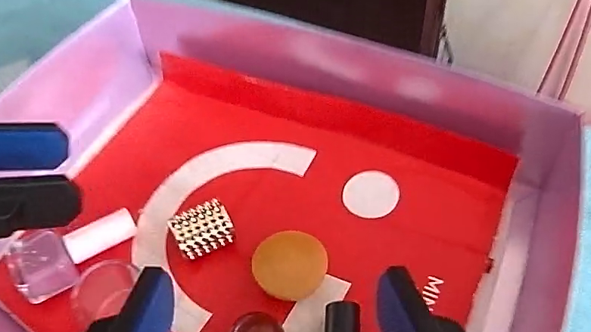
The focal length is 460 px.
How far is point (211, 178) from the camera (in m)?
0.281
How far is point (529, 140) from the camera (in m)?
0.227
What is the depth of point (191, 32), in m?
0.308
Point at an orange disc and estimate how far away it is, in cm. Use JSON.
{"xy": [290, 260], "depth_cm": 22.3}
